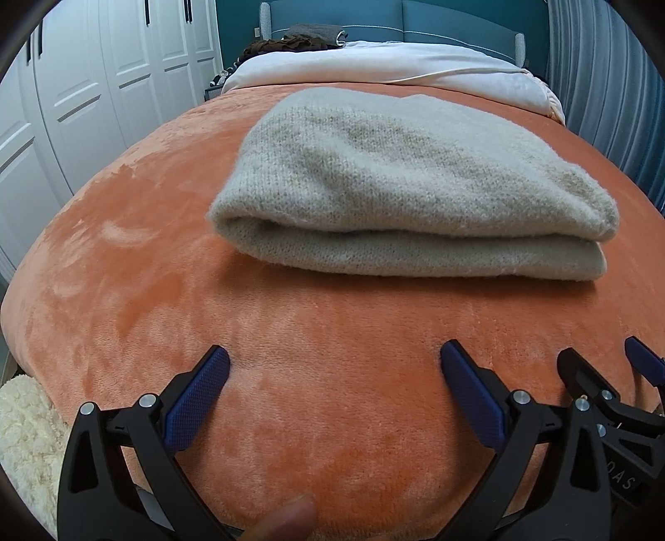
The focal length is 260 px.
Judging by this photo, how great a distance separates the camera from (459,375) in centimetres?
8.9

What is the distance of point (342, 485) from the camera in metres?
0.074

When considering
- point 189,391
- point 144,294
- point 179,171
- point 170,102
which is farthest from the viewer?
point 170,102

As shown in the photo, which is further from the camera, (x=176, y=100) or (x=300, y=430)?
(x=176, y=100)

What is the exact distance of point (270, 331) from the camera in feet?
0.395

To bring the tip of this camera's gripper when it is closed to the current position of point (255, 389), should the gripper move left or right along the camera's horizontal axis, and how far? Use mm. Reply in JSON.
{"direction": "left", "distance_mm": 34}

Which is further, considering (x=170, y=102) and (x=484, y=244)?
(x=170, y=102)

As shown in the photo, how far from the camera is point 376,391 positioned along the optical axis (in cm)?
10.0

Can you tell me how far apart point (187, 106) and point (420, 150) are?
2.014m

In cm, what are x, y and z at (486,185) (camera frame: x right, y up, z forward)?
(7.9, 4.4, 10.8)

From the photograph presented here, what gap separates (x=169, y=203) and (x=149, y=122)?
1.512 meters

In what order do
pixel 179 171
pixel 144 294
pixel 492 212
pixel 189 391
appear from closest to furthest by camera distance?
pixel 189 391 → pixel 492 212 → pixel 144 294 → pixel 179 171

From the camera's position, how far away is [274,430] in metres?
0.090

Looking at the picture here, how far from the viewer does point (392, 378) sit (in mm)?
104

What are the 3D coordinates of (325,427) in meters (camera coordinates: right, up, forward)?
(-0.003, -0.063, 0.091)

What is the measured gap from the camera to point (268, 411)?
9.5cm

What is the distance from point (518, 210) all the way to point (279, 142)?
130 mm

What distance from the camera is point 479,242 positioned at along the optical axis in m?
0.123

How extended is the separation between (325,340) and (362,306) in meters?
0.026

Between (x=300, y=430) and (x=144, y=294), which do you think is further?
(x=144, y=294)

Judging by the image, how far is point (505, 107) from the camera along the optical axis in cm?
75.9

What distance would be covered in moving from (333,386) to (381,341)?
0.102 feet

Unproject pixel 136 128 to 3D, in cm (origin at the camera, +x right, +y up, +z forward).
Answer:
(-111.5, 81.5, 95.4)

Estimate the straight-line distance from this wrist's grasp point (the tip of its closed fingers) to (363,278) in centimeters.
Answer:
3.7

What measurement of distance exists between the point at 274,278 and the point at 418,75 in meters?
1.084

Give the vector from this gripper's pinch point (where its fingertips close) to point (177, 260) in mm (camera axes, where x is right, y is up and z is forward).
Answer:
(-107, 43, 24)

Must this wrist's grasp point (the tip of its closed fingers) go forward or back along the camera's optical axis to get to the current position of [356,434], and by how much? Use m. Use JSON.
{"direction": "back", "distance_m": 0.042}
